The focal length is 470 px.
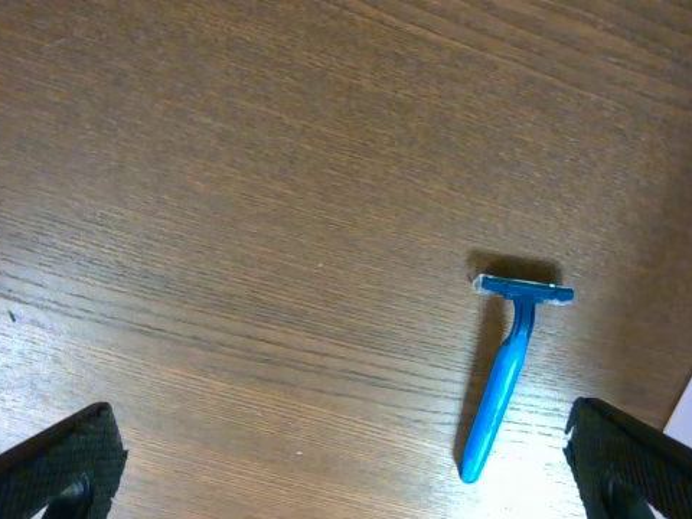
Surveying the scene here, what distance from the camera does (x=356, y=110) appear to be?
191 mm

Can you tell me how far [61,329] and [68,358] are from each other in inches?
0.63

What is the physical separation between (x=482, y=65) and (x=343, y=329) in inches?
5.07

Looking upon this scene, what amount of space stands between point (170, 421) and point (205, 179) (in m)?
0.129

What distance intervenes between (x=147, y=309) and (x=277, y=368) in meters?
0.068

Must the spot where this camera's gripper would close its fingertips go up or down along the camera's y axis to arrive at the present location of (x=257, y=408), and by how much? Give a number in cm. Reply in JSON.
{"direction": "down", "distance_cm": 4.2}

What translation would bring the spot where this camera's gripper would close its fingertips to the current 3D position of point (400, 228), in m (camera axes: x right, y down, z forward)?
(0.024, -0.048, 0.111)

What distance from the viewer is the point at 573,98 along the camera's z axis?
0.187 m

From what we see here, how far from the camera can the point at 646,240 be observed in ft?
0.671

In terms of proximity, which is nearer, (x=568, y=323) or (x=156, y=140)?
(x=156, y=140)

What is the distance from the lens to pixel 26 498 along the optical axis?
6.8cm

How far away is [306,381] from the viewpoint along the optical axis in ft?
0.764

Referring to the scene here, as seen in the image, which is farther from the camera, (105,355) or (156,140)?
(105,355)

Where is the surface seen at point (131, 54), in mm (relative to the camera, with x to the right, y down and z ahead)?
(-86, -82, 187)

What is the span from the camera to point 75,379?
0.236m

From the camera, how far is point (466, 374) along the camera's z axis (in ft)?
0.750

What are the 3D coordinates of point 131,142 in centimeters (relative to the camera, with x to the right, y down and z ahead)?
(-9.1, -5.0, 19.8)

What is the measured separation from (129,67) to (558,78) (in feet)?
0.567

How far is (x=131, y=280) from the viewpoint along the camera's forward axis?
0.218m

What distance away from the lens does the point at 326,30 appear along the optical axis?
18.2 centimetres

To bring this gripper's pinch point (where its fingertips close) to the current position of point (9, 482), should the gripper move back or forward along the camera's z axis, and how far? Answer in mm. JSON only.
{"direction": "back", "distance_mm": 30}

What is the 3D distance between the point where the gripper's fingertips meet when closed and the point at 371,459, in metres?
0.168

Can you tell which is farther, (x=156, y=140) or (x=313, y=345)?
(x=313, y=345)

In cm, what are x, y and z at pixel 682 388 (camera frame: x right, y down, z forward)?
(16.7, 6.4, 22.8)

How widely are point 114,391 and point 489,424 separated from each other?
18.8 cm
